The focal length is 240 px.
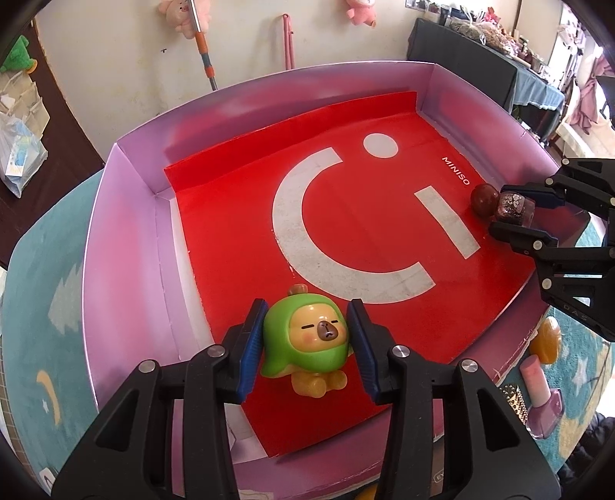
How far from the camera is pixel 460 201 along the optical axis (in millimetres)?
162

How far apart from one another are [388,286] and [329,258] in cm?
4.0

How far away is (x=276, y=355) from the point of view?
8.6 cm

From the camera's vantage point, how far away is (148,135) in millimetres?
133

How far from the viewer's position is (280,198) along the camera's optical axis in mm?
167

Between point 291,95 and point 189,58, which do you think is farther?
point 189,58

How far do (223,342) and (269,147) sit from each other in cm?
15.3

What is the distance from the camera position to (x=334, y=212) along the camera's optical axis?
161mm

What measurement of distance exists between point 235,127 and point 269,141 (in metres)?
0.030

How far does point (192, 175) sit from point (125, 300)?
4.31 inches

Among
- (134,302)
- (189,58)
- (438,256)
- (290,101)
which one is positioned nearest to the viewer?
(134,302)

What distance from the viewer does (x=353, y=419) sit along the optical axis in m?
0.098

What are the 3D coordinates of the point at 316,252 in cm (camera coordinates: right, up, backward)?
(0.7, -0.4, -14.8)

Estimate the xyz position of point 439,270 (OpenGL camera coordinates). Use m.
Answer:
(0.088, -0.016, -0.138)

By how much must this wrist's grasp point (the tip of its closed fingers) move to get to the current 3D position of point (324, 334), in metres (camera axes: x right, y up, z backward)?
(0.008, 0.000, 0.042)

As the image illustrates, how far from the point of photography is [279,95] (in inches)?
6.14

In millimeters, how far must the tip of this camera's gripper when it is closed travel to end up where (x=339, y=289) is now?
23

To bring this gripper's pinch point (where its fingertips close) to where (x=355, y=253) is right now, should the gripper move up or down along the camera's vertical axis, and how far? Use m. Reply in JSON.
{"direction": "up", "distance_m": 0.030}

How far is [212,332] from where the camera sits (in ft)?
0.410

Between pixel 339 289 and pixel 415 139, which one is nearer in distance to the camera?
pixel 339 289

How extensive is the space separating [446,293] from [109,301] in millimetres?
189

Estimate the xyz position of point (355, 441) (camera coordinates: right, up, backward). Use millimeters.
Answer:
(26, -102, -90)

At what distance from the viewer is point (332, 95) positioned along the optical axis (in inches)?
6.78

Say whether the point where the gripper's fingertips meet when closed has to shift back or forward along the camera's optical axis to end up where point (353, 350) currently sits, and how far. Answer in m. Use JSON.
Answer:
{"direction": "back", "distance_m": 0.040}

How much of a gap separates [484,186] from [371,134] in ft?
0.361

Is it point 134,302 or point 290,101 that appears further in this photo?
point 290,101

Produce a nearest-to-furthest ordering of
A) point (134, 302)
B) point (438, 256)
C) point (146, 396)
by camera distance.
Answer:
point (146, 396) → point (134, 302) → point (438, 256)
